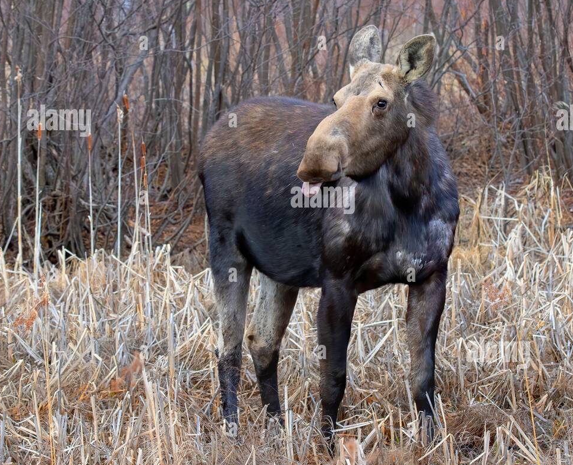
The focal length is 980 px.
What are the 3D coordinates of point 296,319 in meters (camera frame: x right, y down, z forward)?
(0.07, 0.60, 6.83)

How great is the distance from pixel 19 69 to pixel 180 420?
2659 mm

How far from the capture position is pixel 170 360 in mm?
4715

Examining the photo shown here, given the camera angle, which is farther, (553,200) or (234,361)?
(553,200)

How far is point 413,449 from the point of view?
494 centimetres

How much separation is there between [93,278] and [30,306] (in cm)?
103

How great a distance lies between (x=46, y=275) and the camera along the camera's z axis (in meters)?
7.56

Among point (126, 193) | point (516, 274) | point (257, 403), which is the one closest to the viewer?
point (257, 403)

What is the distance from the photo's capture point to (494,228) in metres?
8.48

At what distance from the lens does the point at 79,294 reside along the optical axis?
717 cm

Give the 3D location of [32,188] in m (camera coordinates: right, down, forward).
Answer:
(-2.34, -0.41, 9.14)

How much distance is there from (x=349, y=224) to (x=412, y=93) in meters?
0.74

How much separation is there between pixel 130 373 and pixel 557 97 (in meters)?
6.89

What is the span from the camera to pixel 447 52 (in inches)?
392

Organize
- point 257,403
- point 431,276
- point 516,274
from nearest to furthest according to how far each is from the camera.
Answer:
1. point 431,276
2. point 257,403
3. point 516,274

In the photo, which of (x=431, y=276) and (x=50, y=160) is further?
(x=50, y=160)

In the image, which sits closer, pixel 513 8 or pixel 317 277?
pixel 317 277

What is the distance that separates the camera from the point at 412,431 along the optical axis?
493 cm

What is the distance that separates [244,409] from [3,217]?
3.98 metres

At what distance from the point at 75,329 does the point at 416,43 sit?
314 centimetres

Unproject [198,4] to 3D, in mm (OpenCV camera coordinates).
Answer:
(-843, -2180, 9429)

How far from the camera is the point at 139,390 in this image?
5.77 metres

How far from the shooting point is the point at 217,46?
9.60 metres
